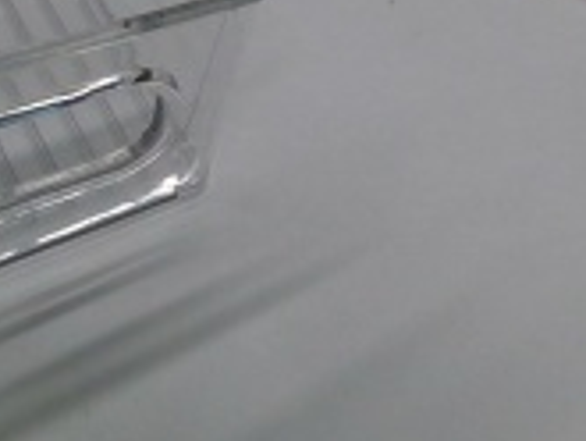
The spot at (87, 325) and the spot at (420, 197): which of them is farther from the lens? Reply in plain English. The spot at (420, 197) is more distant.
The spot at (580, 19) and the spot at (143, 286): which of them is farther from the lens? Reply in plain English. The spot at (580, 19) is more distant.
The spot at (495, 151) and the spot at (467, 314): which of them is farther from the lens? Reply in plain English. The spot at (495, 151) is more distant.
